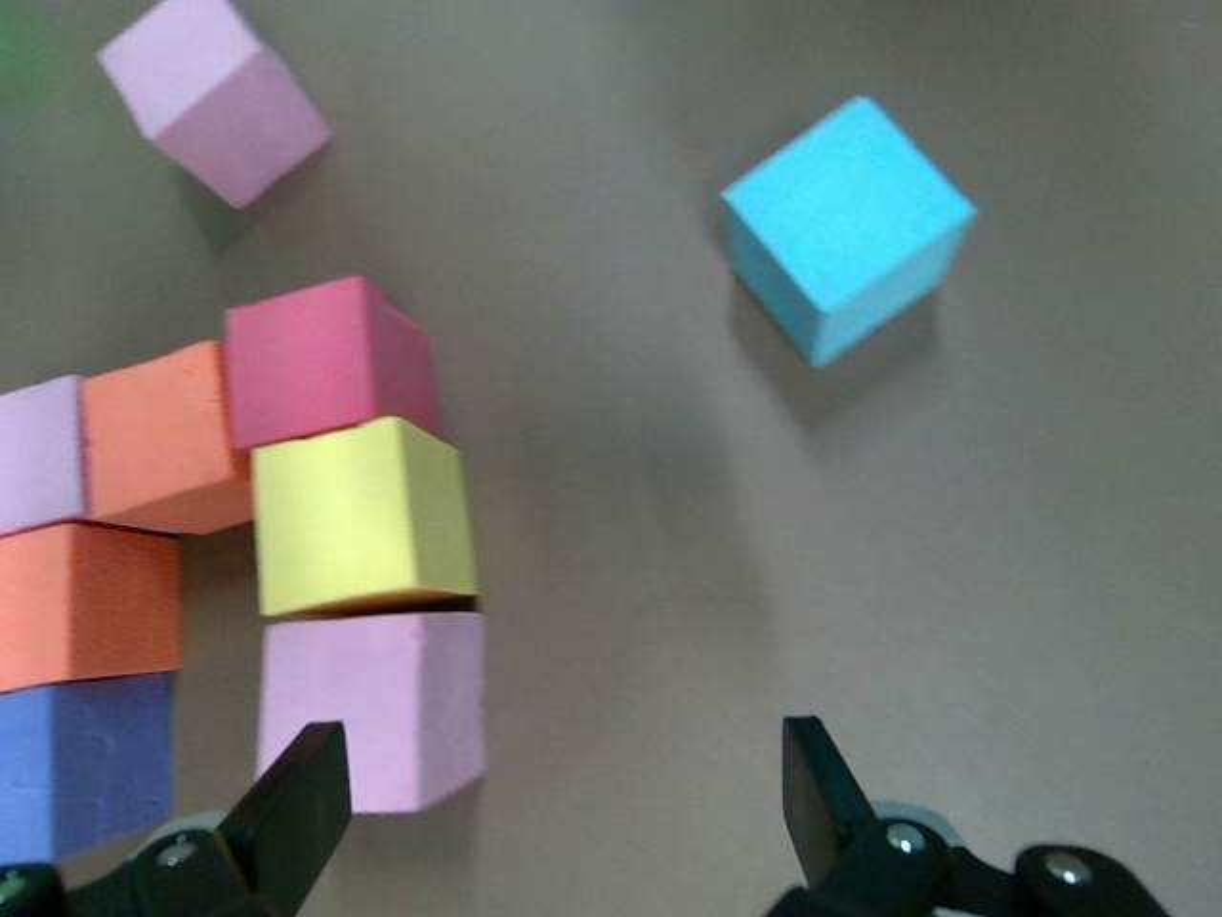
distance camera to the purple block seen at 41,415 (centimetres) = 29.7
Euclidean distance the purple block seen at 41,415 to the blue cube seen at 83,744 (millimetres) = 131
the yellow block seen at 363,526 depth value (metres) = 0.261
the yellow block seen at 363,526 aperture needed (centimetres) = 8.0
